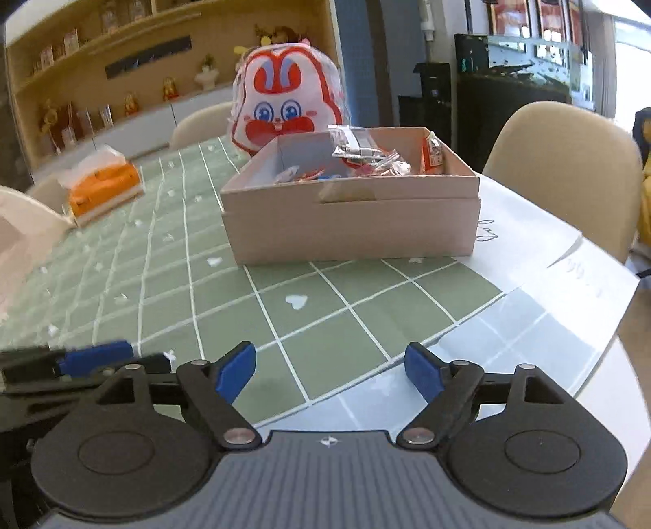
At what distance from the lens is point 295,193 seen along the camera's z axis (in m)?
0.224

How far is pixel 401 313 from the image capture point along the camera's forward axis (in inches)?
7.88

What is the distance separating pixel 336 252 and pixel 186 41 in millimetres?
1752

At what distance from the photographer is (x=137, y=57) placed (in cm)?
109.7

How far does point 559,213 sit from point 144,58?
76.49 inches

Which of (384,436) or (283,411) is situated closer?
(384,436)

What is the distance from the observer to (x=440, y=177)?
208 millimetres

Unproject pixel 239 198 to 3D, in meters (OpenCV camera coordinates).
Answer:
(-0.071, -0.060, 0.229)

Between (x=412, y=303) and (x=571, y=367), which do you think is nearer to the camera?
(x=571, y=367)

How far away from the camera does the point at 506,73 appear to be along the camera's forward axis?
5.109 ft

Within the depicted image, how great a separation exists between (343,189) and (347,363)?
0.124m

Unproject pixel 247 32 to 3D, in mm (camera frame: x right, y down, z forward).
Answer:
(-460, -1367, 1272)

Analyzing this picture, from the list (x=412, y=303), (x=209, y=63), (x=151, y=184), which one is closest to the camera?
(x=412, y=303)

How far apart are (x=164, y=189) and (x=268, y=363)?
19.80 inches

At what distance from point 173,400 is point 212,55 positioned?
183.0cm

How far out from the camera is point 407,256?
249mm

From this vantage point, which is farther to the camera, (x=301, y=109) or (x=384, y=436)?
(x=301, y=109)

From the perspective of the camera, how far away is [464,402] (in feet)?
0.222

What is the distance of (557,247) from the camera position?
0.228m

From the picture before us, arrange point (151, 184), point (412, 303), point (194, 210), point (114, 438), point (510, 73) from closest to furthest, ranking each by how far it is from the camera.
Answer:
point (114, 438) → point (412, 303) → point (194, 210) → point (151, 184) → point (510, 73)

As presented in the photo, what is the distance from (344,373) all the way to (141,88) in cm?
182.0

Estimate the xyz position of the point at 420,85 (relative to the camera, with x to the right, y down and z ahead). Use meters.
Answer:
(0.802, -1.665, 2.225)

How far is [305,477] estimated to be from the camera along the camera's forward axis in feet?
0.148
